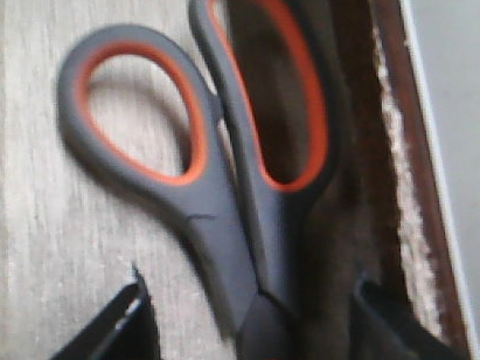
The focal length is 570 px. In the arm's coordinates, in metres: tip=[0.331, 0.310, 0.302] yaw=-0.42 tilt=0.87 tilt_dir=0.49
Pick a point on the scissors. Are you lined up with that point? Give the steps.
Scissors: at (234, 172)
Spot straight below the gripper: (266, 328)
Error right in the picture ≈ 0.015 m, after correcting for the viewing angle (in raw pixels, the point is left of the landing spot)
Error up in the picture ≈ 0.044 m
Picture right, in the arm's axes = (cos(yaw), sin(yaw)) = (cos(-0.42), sin(-0.42)) = (0.913, -0.408)
Picture up, in the arm's axes = (-sin(yaw), cos(yaw)) = (0.408, 0.913)
Move = error right × picture right + error up × picture up = 0.015 × (0.913, -0.408) + 0.044 × (0.408, 0.913) = (0.032, 0.034) m
Target = tip + move = (0.331, 0.310) + (0.032, 0.034) = (0.363, 0.344) m
Length of the move = √(0.032² + 0.034²) = 0.047 m
Lined up (within 0.02 m)? 0.047 ≥ 0.02, so no
